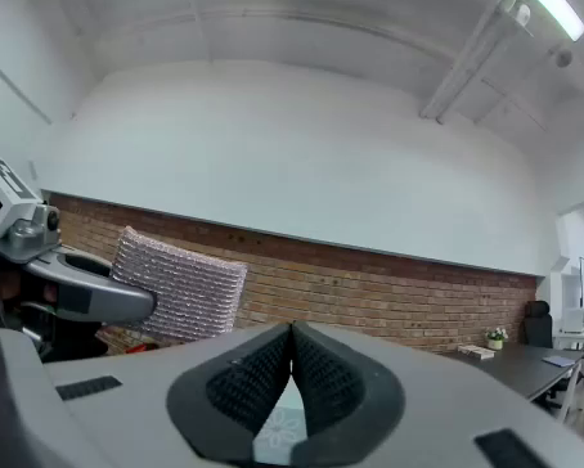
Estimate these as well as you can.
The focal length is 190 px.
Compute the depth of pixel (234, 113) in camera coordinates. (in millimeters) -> 1339 mm
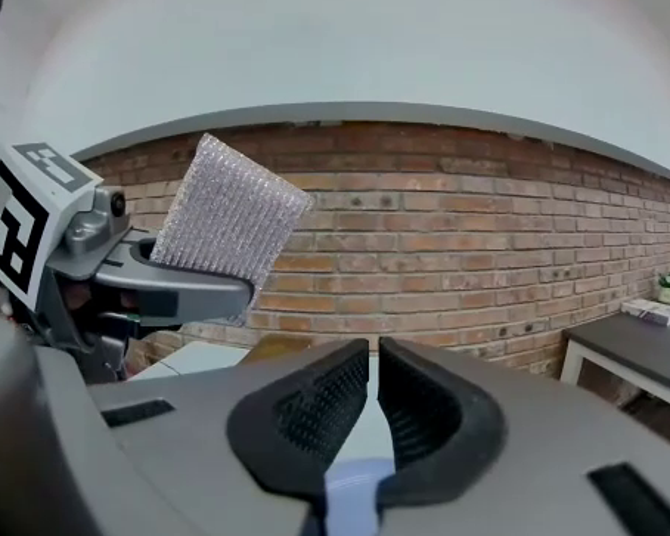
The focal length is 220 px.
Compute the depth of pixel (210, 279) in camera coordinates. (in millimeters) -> 150 mm
